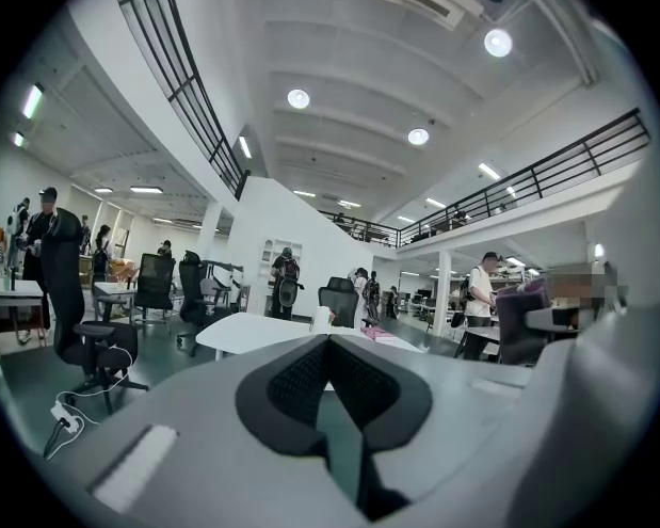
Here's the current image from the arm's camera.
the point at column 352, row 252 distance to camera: 440.6 cm
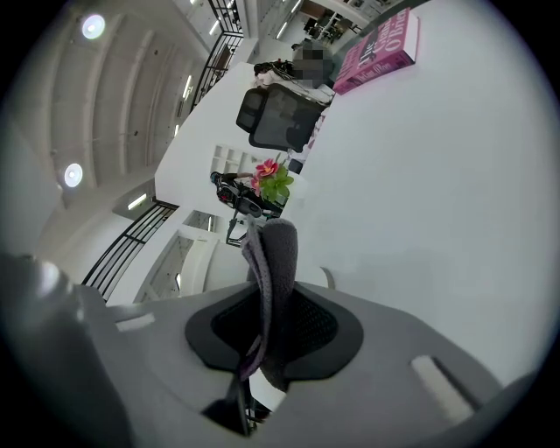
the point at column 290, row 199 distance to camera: 47.0 cm
